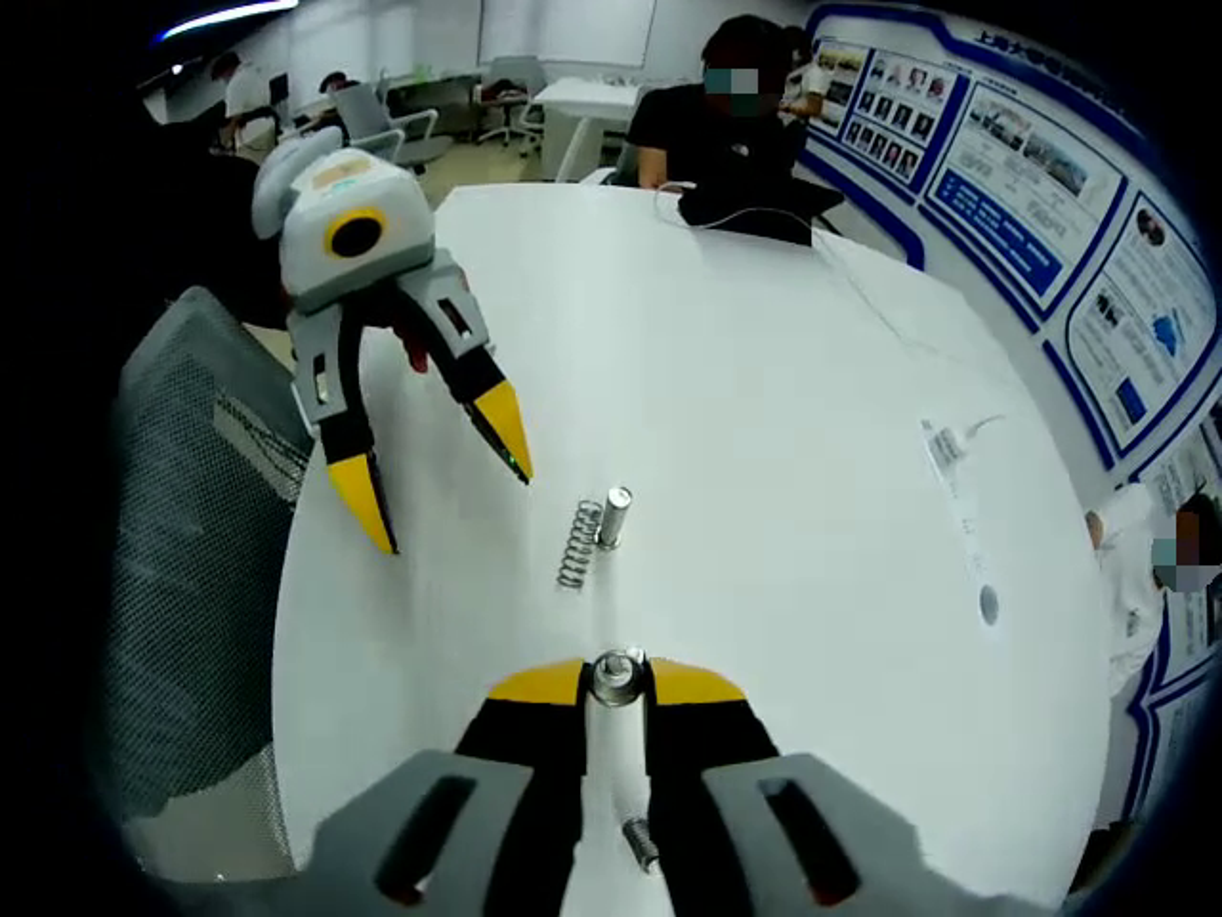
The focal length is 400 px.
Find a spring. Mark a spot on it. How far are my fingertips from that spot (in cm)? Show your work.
Where the fingertips would meet: pixel (629, 657), depth ≈ 12.5 cm
Spring: pixel (579, 549), depth ≈ 23.3 cm
Forward = object depth - fingertip depth = 23.3 - 12.5 = 10.8 cm
Right of the fingertips ≈ -2.7 cm
Down from the fingertips ≈ -1.7 cm
Straight-line distance = √(forward² + right² + down²) = √(10.8² + (-2.7)² + (-1.7)²) = 11.3 cm
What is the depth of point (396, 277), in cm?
16.3
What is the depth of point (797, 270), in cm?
47.3
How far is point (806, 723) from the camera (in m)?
0.197
